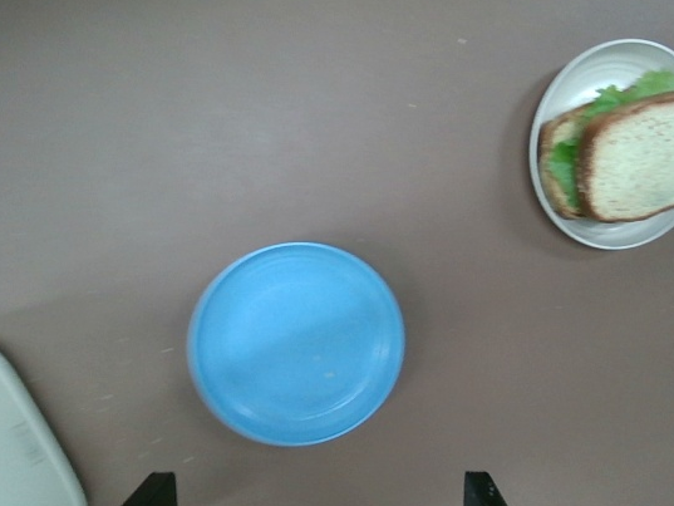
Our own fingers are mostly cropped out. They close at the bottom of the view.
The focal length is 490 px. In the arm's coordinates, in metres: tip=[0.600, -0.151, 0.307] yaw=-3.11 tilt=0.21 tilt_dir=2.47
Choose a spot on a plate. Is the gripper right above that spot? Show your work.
Plate: at (296, 335)
Going straight down, the gripper lands at: (289, 292)
Offset right in the image ≈ 0.005 m
Offset up in the image ≈ -0.043 m
Image right, in the arm's axes = (cos(yaw), sin(yaw)) = (cos(-3.11), sin(-3.11)) = (-1.000, -0.032)
Image up, in the arm's axes = (-sin(yaw), cos(yaw)) = (0.032, -1.000)
Move = offset right × image right + offset up × image up = 0.005 × (-1.000, -0.032) + (-0.043) × (0.032, -1.000) = (-0.006, 0.043) m
Target = tip + move = (0.600, -0.151) + (-0.006, 0.043) = (0.594, -0.108) m
Length of the move = √((-0.006)² + 0.043²) = 0.043 m
Lined up (within 0.02 m)? 0.043 ≥ 0.02, so no
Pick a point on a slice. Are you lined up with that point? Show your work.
Slice: at (648, 153)
Going straight down, the gripper lands at: (289, 292)
Offset right in the image ≈ 0.326 m
Offset up in the image ≈ 0.122 m
Image right, in the arm's axes = (cos(yaw), sin(yaw)) = (cos(-3.11), sin(-3.11)) = (-1.000, -0.032)
Image up, in the arm's axes = (-sin(yaw), cos(yaw)) = (0.032, -1.000)
Move = offset right × image right + offset up × image up = 0.326 × (-1.000, -0.032) + 0.122 × (0.032, -1.000) = (-0.322, -0.132) m
Target = tip + move = (0.600, -0.151) + (-0.322, -0.132) = (0.278, -0.283) m
Length of the move = √((-0.322)² + (-0.132)²) = 0.348 m
Lined up (within 0.02 m)? 0.348 ≥ 0.02, so no
